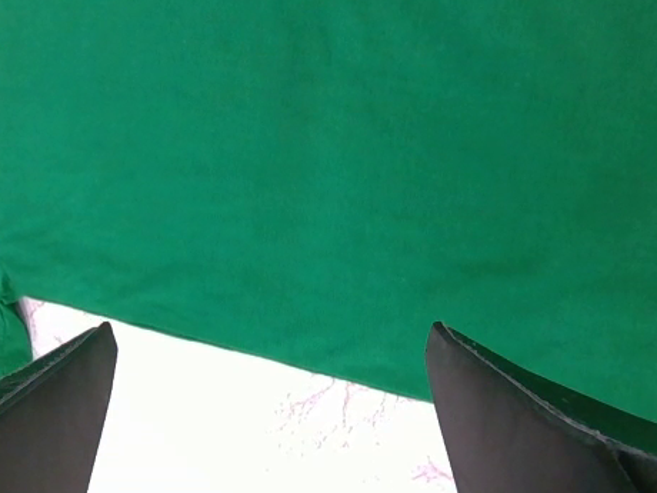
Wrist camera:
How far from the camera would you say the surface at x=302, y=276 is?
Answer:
From the viewpoint of this photo, the surface at x=302, y=276 is 255 mm away.
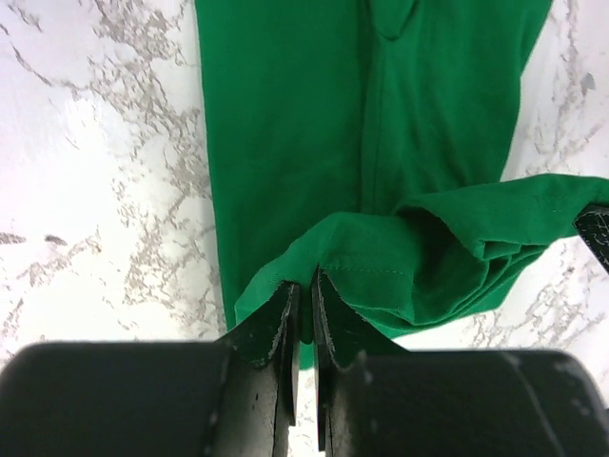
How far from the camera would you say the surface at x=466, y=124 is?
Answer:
From the viewpoint of this photo, the surface at x=466, y=124 is 205 mm away.
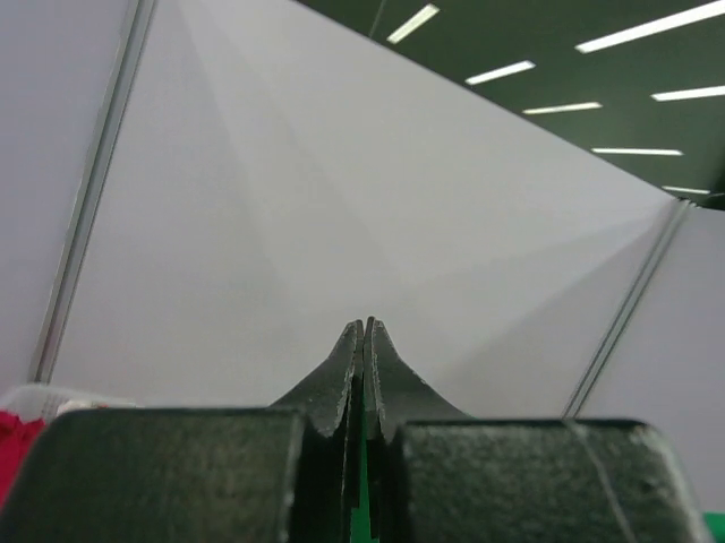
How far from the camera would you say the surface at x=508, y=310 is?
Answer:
From the viewpoint of this photo, the surface at x=508, y=310 is 1052 mm away.
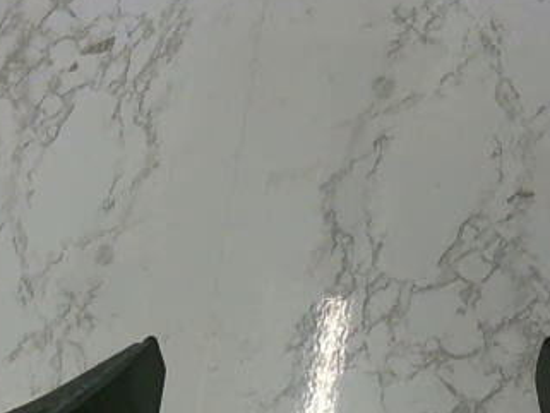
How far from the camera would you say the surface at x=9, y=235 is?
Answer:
From the viewpoint of this photo, the surface at x=9, y=235 is 451 mm away.
